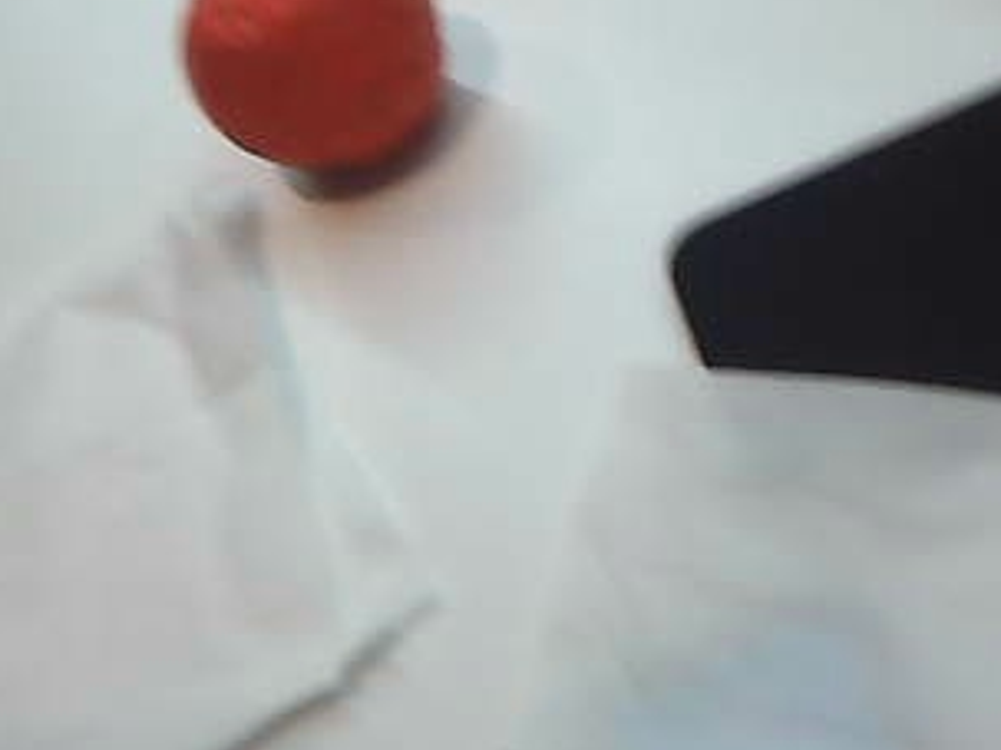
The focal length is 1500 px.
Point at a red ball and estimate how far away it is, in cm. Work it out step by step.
Pixel: (312, 44)
Endpoints: (186, 39), (437, 39)
Size in the image = 437 − 186 = 251 px
Real size ≈ 6.9 cm
Distance from the camera = focal length × real size ÷ size in the image = 1500 × 6.9 ÷ 251 = 41.2 cm
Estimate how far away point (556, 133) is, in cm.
42.0
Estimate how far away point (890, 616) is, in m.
0.296
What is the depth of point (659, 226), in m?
0.384
